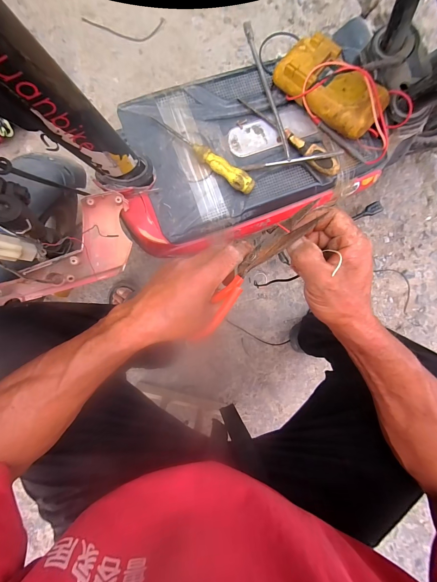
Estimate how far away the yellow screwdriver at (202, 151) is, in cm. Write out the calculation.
Edge pixels: (152, 117), (251, 192)
True span parallel to the image plane ≈ 21.0 cm
Span in pixels = √((251 − 152)² + (192 − 117)²) = 124 px
Focal length ≈ 260 px
Distance = focal length × true span ÷ span in pixels = 260 × 21.0 ÷ 124 = 44.0 cm
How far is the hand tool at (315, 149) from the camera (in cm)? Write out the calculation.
Edge pixels: (287, 129), (332, 176)
True span parallel to the image plane ≈ 11.7 cm
Span in pixels = √((332 − 287)² + (176 − 129)²) = 65 px
Distance = focal length × true span ÷ span in pixels = 260 × 11.7 ÷ 65 = 46.8 cm
